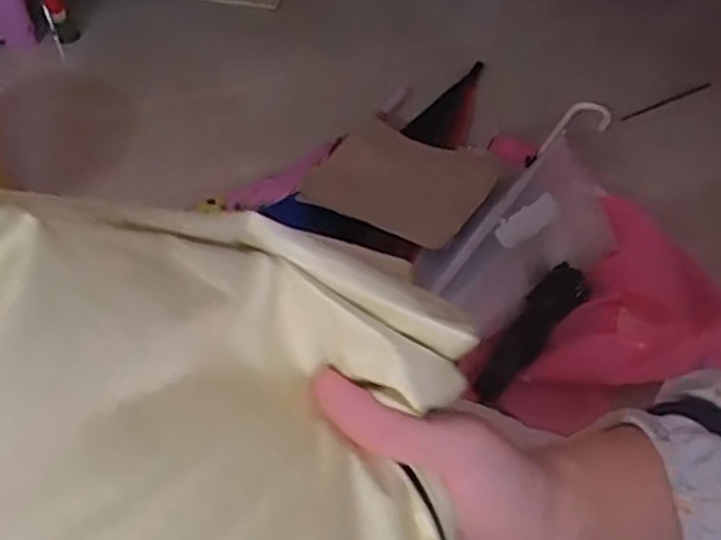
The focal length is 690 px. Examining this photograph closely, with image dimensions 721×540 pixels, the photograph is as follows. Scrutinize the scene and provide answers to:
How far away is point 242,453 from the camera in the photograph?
8.08 inches

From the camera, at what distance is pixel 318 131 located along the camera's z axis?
1.53 meters

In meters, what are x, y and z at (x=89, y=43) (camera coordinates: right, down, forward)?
(-0.536, -0.448, 1.400)

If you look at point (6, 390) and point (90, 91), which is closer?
point (6, 390)

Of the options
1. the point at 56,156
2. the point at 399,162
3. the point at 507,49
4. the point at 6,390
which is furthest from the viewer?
the point at 56,156

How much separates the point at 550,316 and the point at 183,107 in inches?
37.31

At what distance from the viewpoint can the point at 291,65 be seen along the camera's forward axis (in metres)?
1.47

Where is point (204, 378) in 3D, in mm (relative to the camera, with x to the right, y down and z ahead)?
(-44, 30, 196)

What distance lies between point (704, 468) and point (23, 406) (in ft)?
0.85

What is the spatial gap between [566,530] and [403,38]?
3.789 ft

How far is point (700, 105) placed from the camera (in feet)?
4.20

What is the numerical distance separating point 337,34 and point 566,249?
68.0cm

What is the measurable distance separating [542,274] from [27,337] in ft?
3.00

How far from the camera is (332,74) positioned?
56.94 inches

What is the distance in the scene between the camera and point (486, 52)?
51.71 inches

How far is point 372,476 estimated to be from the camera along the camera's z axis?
0.758 ft

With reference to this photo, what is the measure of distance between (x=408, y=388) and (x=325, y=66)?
1308 mm

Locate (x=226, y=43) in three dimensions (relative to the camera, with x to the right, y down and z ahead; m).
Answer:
(-0.282, -0.477, 1.478)

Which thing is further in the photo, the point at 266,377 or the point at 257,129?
the point at 257,129

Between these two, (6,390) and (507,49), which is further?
(507,49)

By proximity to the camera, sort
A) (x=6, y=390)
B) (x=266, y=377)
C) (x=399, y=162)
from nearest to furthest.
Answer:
(x=6, y=390), (x=266, y=377), (x=399, y=162)

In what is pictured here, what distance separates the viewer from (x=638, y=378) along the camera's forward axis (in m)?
0.92

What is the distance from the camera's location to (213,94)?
1517 mm
